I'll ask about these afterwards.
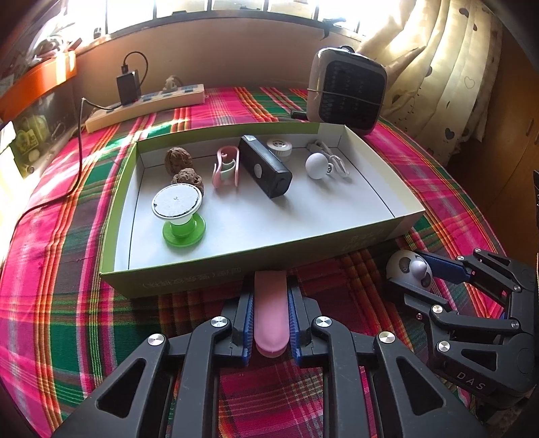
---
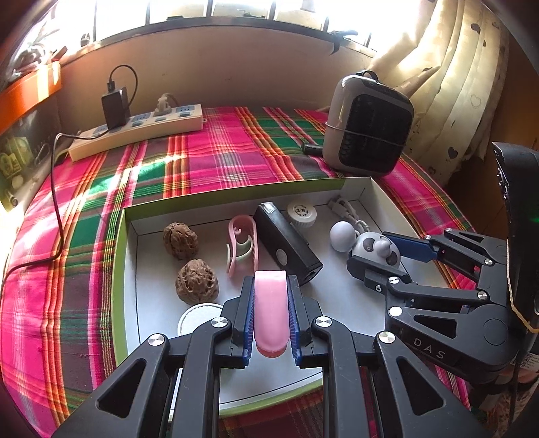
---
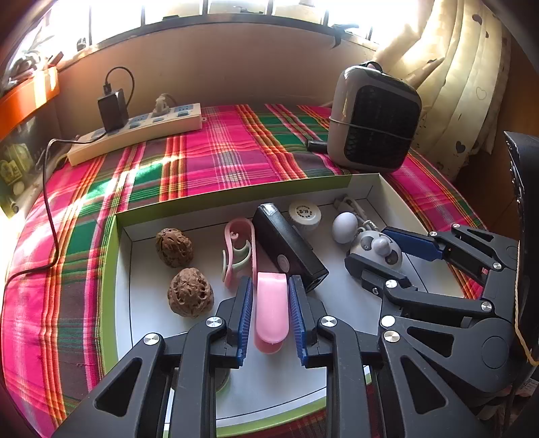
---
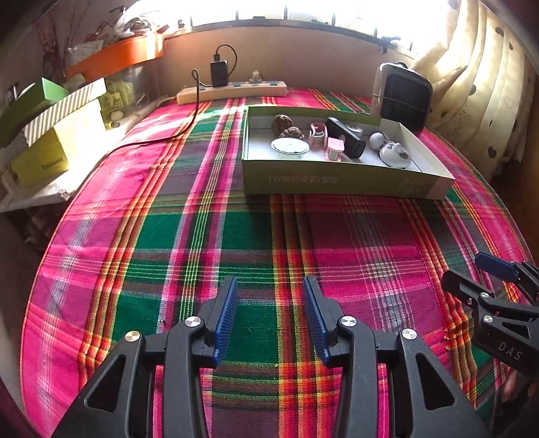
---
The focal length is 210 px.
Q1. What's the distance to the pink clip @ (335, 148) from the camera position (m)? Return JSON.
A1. {"estimate_m": 0.189}

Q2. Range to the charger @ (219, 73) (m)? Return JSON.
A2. {"estimate_m": 0.364}

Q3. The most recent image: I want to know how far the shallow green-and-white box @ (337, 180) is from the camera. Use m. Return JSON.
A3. {"estimate_m": 0.168}

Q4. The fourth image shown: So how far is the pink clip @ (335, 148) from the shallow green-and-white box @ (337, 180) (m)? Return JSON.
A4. {"estimate_m": 0.045}

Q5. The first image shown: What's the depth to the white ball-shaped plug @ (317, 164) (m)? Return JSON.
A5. {"estimate_m": 0.186}

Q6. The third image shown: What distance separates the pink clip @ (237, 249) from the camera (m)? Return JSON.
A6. {"estimate_m": 0.140}

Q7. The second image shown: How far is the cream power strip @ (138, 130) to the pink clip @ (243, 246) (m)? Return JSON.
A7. {"estimate_m": 0.270}

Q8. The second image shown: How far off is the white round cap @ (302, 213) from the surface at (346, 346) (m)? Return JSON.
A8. {"estimate_m": 0.124}

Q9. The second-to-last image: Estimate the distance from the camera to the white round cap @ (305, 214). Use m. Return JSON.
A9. {"estimate_m": 0.159}

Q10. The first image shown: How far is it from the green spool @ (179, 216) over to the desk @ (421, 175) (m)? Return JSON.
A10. {"estimate_m": 0.335}

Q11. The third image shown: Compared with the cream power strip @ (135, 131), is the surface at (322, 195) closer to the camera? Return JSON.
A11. {"estimate": true}

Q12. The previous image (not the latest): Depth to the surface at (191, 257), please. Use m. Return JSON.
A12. {"estimate_m": 0.134}

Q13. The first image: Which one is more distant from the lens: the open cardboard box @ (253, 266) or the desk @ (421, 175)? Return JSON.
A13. {"estimate": "desk"}

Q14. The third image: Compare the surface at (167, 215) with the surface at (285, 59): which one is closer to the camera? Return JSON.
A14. {"estimate": "surface at (167, 215)"}

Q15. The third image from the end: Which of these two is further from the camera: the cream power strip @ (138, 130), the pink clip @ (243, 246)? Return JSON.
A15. {"estimate": "cream power strip"}

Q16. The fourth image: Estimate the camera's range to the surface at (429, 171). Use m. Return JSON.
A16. {"estimate_m": 0.210}

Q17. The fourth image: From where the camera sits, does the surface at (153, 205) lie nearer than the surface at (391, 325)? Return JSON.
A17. {"estimate": false}

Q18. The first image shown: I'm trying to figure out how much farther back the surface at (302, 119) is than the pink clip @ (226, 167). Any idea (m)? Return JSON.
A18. {"estimate_m": 0.126}

